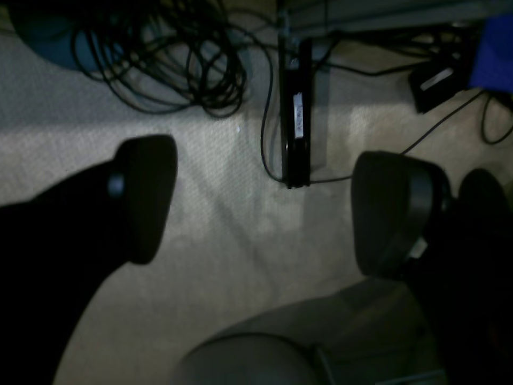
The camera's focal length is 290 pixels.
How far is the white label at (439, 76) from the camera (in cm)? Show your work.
Actual span ≈ 9.6 cm
Endpoints: (421, 88), (452, 69)
Span in pixels = √((452 - 421)² + (88 - 69)²) = 36 px
Depth = focal length · actual span / span in pixels = 290 · 9.6 / 36 = 77.3 cm
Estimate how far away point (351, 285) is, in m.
1.182
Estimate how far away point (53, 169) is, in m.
0.726
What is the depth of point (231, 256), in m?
0.973
